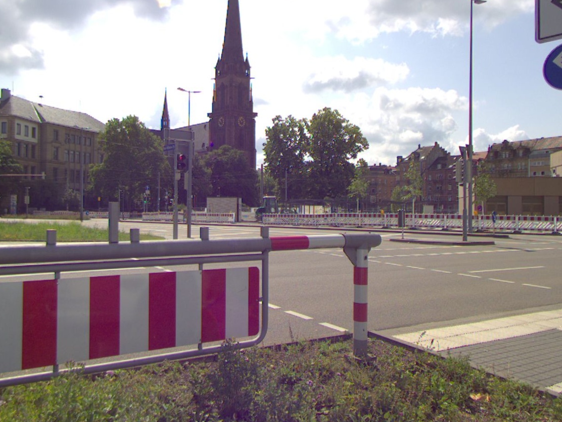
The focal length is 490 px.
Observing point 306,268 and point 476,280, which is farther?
point 306,268

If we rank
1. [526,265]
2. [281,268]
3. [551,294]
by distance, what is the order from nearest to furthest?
[551,294] → [281,268] → [526,265]

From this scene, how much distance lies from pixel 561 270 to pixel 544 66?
269 inches

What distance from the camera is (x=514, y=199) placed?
49764 millimetres

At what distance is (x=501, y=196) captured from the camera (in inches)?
1980

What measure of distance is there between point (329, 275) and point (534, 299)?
335cm

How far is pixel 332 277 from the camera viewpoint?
970 centimetres

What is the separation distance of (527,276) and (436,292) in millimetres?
3615

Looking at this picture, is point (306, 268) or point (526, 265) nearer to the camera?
point (306, 268)

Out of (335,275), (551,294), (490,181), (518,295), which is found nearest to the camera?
(518,295)

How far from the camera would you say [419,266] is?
11.8 m

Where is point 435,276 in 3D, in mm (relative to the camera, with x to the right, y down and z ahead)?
(3031, 1252, 10382)

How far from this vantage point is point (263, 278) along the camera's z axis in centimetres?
906

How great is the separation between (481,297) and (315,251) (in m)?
6.67

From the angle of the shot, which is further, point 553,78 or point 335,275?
point 335,275

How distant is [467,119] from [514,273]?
1807 centimetres

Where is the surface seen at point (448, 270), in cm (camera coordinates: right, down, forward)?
(358, 122, 1128)

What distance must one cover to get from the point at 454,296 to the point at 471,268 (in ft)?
12.9

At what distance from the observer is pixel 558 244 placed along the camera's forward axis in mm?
19068

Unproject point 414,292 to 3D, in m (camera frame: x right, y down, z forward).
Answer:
(2.15, 1.26, 8.44)

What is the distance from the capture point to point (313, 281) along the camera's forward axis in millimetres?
9051

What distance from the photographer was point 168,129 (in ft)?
78.7

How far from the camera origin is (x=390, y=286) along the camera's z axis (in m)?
8.75
